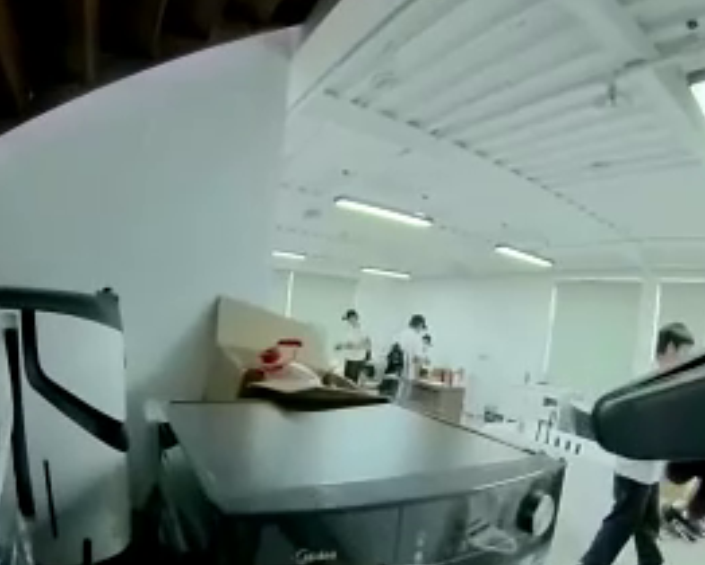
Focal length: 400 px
Depth of the spot at (71, 410) from the viewer?
(A) 0.88 m (B) 2.39 m (C) 1.45 m
Answer:
(A) 0.88 m
How far is the spot at (208, 477) from me, looking through this camera?
(A) 1.20 m (B) 0.68 m (C) 0.39 m (D) 0.22 m
Answer:
(C) 0.39 m
Tell me the distance between the camera and the spot at (496, 108).
(A) 2.76 m (B) 4.18 m (C) 6.33 m
Answer:
(A) 2.76 m
Work out how far the spot at (302, 160) is from the spot at (458, 464).
(A) 3.54 m (B) 6.10 m
Answer:
(A) 3.54 m
I need to know if the spot at (197, 149) is closer than 3.9 m to the camera.
(A) No (B) Yes
Answer:
(B) Yes
Could you figure out which of the spot at (302, 160) and the spot at (458, 464) is farther away?
(A) the spot at (302, 160) (B) the spot at (458, 464)
Answer:
(A) the spot at (302, 160)
